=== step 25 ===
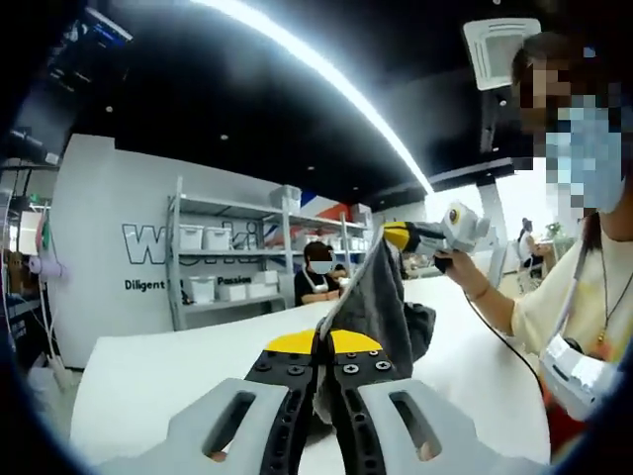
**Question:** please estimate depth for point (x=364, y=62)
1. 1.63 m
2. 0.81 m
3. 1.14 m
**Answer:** 1. 1.63 m

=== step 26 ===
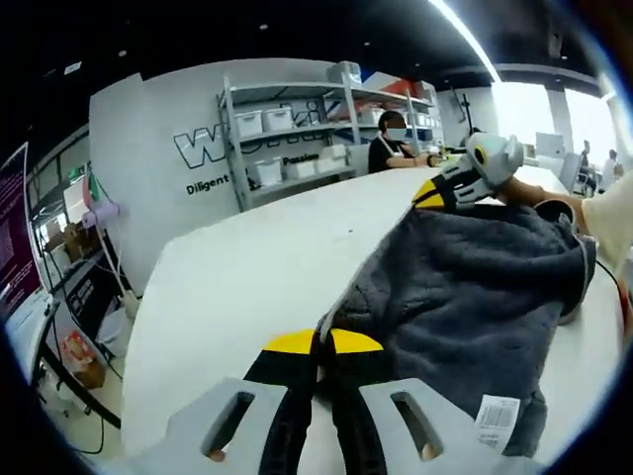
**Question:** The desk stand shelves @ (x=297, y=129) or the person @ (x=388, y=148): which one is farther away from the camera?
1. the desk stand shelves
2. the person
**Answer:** 1. the desk stand shelves

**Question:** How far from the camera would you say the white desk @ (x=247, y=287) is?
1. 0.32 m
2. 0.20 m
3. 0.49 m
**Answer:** 1. 0.32 m

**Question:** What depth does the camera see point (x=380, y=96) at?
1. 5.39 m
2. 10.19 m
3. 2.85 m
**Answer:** 3. 2.85 m

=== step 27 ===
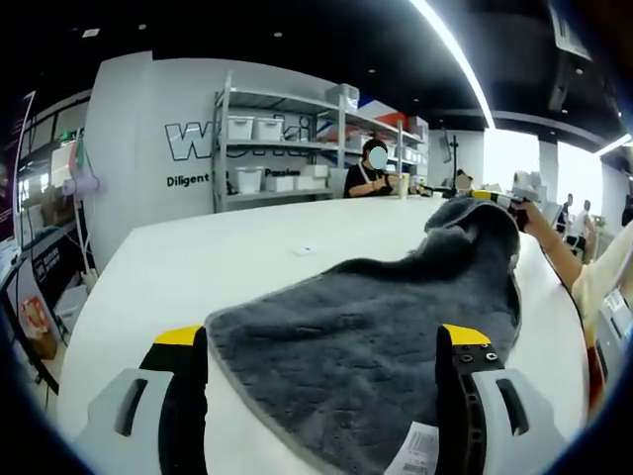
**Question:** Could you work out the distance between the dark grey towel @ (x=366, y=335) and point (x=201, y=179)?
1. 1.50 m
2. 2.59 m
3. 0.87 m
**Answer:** 2. 2.59 m

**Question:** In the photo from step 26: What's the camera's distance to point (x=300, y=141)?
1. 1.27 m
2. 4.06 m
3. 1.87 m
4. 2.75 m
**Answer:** 4. 2.75 m

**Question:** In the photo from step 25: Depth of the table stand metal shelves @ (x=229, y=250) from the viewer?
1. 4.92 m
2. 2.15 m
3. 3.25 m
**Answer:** 2. 2.15 m

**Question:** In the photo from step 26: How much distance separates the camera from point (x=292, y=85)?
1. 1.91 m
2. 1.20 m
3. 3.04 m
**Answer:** 1. 1.91 m

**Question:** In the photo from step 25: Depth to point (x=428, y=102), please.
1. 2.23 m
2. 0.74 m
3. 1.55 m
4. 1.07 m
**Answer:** 1. 2.23 m

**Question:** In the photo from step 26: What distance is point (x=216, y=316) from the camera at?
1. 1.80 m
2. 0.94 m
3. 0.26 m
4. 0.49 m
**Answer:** 3. 0.26 m

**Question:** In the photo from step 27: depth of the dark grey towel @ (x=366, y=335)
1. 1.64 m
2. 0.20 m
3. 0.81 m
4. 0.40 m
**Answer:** 2. 0.20 m

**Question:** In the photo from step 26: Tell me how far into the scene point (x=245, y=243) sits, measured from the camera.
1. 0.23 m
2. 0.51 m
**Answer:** 2. 0.51 m

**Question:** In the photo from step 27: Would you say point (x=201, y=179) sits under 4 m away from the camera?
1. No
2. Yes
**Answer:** 2. Yes

